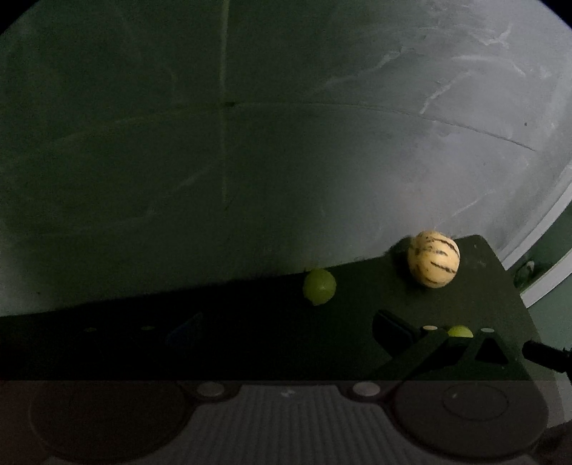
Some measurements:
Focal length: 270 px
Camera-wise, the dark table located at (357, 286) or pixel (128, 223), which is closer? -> pixel (128, 223)
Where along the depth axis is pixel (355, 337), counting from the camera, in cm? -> about 19.3 centimeters
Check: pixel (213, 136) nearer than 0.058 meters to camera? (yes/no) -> no
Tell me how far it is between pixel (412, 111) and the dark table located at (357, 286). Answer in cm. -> about 14.8 centimeters
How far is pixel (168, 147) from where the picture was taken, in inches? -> about 4.1 inches
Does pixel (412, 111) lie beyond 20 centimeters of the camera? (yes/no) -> no
